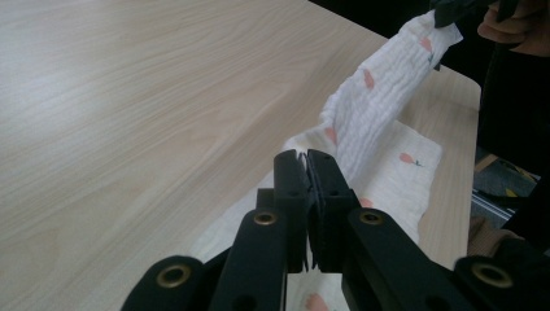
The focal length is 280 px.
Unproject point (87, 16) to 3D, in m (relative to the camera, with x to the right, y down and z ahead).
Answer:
(-0.232, -0.173, 0.345)

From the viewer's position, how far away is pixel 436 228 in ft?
0.817

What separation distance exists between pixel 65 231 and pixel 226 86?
0.665ft

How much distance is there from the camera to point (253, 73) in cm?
34.5

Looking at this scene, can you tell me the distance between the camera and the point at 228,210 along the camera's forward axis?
21.3 cm

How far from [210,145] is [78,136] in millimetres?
105

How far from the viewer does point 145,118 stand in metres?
0.255

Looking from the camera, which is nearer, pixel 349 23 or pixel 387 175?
pixel 387 175

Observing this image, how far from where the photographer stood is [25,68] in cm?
26.2

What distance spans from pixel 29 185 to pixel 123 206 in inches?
2.52

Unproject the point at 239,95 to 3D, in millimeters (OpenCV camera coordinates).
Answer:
(-39, -67, 310)

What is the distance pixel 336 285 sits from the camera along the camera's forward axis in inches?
7.63

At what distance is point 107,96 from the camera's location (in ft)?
0.862

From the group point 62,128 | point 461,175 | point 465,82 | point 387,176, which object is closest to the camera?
point 62,128

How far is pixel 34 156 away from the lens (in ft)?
0.675

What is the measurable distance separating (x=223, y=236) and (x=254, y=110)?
0.145 metres

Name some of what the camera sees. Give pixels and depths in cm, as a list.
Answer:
- fabric (376, 97): 19.7 cm
